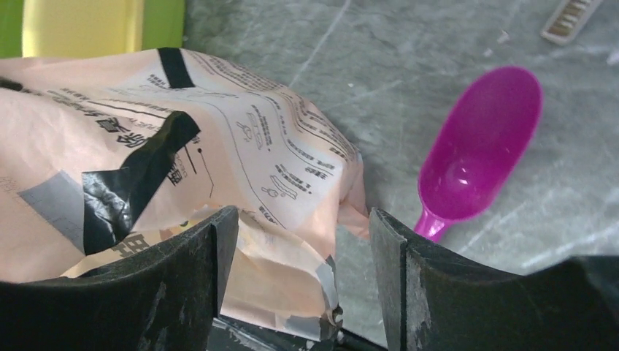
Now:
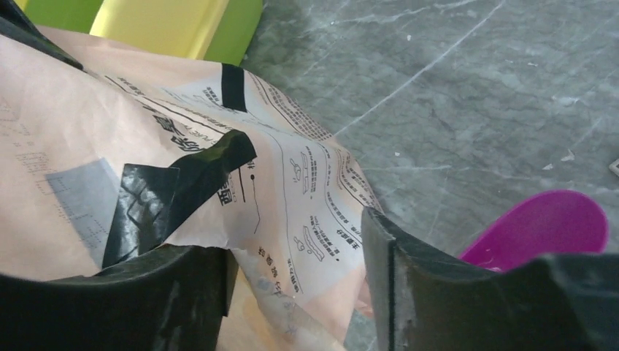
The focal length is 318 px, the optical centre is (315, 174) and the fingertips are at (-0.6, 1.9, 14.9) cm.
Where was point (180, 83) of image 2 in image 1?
[123, 78]
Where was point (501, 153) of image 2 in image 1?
[442, 54]
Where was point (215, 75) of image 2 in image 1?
[154, 62]
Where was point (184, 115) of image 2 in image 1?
[127, 108]
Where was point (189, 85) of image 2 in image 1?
[132, 78]
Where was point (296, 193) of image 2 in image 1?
[252, 151]
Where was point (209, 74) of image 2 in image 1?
[149, 62]
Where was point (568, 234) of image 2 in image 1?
[510, 106]
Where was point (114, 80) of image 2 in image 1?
[58, 92]
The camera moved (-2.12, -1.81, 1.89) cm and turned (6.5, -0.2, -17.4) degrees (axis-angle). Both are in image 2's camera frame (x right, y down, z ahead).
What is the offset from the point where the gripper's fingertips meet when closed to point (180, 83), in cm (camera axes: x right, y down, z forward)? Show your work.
Match in image 1: (123, 78)
Lens distortion: small
With the camera's turn undone = (123, 78) rotated by (-6.5, 0.2, 17.4) degrees = (162, 66)
Disparity in x = 162 - 180 = -18 px
Pixels from centre = 162 - 315 = -153 px
Depth = (focal length · move right - pixels from centre · move ahead) / disparity = (318 · (-2.12) - (-153) · 1.89) / (-18) = (-674.16 - (-289.17)) / (-18) = -384.99 / (-18) = 21.4 cm
Right of the camera = (x - centre x) · depth / focal length = (180 - 315) · 21.4 / 318 = -9.1 cm
Down from the camera = (y - centre y) · depth / focal length = (83 - 174) · 21.4 / 318 = -6.1 cm
Offset = (right, down, depth) - fingertips = (-9.1, -6.1, 21.4) - (-0.6, 1.9, 14.9) = (-8.5, -8.0, 6.5) cm
Between the fingers? no
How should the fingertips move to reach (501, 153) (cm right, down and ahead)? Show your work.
Match in image 1: (442, 54)
Lens distortion: small
With the camera's turn undone = (442, 54) rotated by (-6.5, 0.2, 17.4) degrees = (464, 135)
Disparity in x = 464 - 501 = -37 px
Pixels from centre = 464 - 315 = 149 px
Depth = (focal length · move right - pixels from centre · move ahead) / disparity = (318 · (-2.12) - 149 · 1.89) / (-37) = (-674.16 - 281.61) / (-37) = -955.77 / (-37) = 25.8 cm
Right of the camera ≈ 15.2 cm
Down from the camera ≈ -1.6 cm
Offset = (right, down, depth) - fingertips = (15.2, -1.6, 25.8) - (-0.6, 1.9, 14.9) = (15.8, -3.5, 10.9) cm
Between the fingers? no
